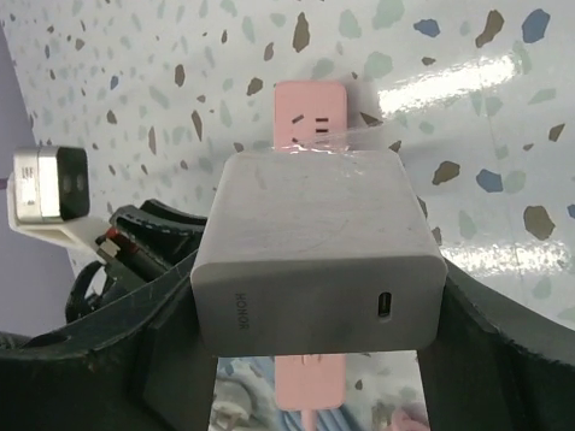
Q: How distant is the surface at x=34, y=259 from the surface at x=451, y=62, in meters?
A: 0.629 m
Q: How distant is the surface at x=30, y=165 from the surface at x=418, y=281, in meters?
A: 0.234 m
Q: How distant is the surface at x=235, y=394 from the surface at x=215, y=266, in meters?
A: 0.380 m
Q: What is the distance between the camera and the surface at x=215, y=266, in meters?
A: 0.102 m
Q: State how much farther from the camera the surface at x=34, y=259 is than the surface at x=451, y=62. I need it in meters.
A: 0.431 m
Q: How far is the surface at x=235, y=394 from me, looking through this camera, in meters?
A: 0.447 m
